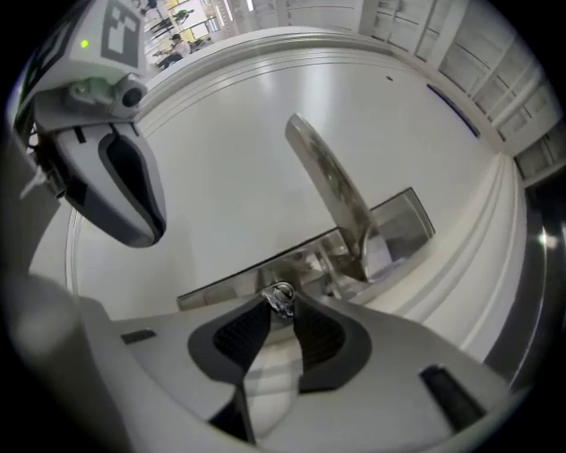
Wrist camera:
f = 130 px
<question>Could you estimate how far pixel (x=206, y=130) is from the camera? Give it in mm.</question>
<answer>The camera is 198 mm from pixel (x=206, y=130).</answer>
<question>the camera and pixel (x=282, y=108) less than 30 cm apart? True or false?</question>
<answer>True.</answer>
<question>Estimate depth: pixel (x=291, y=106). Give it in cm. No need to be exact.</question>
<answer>About 19 cm.</answer>
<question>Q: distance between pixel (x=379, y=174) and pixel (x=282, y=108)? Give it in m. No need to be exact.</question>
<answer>They're about 0.19 m apart.</answer>
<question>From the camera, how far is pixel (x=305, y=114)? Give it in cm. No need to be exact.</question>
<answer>Roughly 18 cm.</answer>
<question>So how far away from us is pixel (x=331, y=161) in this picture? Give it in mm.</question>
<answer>About 77 mm.</answer>
